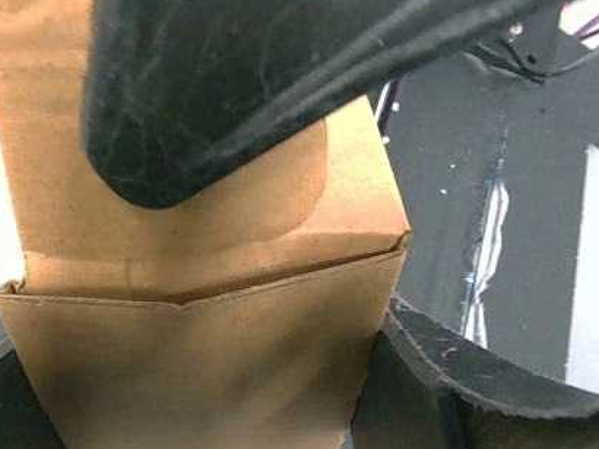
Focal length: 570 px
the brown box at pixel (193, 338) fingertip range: 0.06 m
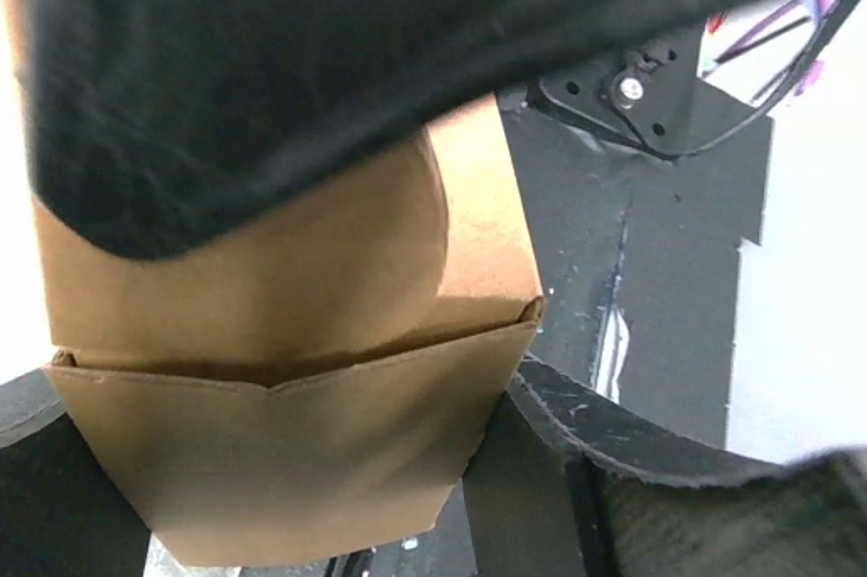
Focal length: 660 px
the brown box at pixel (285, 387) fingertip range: 0.07 m
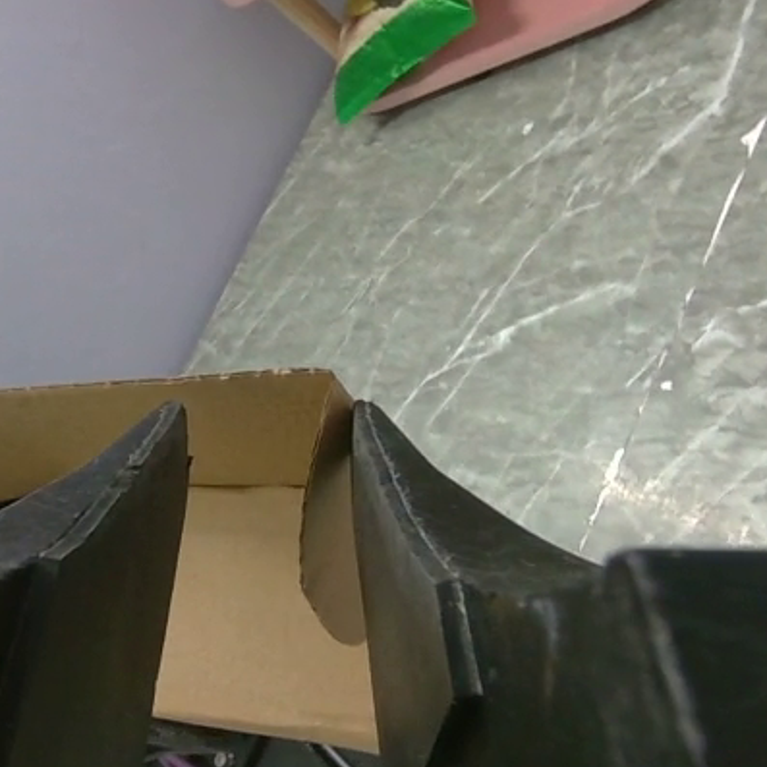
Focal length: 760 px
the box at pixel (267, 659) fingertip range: 0.06 m
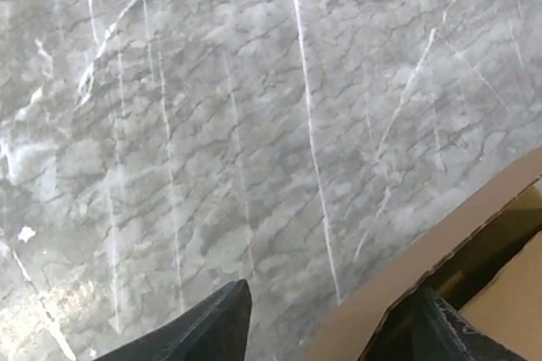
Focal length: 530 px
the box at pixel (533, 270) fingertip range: 0.08 m
